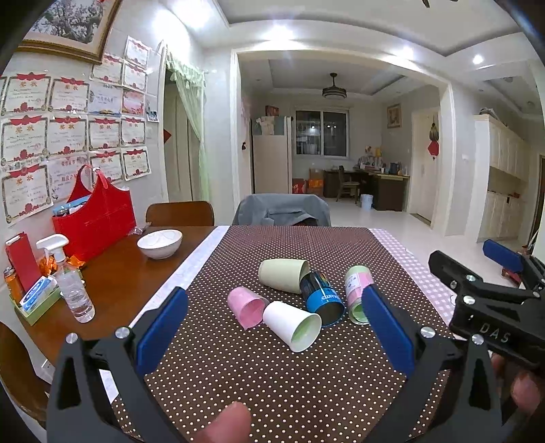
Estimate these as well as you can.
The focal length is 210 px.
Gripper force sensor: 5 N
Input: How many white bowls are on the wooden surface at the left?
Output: There is one white bowl.
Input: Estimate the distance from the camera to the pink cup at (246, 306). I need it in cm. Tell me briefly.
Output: Roughly 36.1 centimeters from the viewpoint.
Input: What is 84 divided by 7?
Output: 12
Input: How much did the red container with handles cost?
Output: Can't tell from the photo.
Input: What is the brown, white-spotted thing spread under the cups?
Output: A tablecloth.
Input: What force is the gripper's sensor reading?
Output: 5 N
